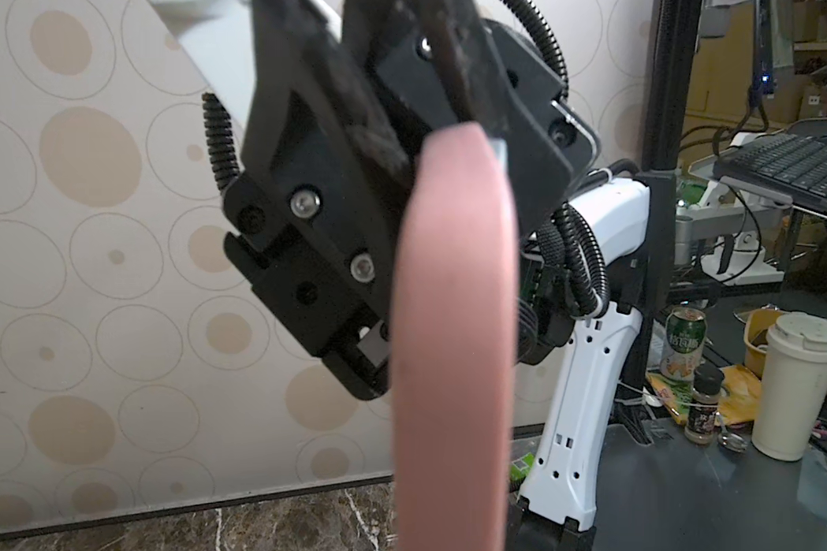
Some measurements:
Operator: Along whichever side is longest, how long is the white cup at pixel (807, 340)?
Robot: 19.9 centimeters
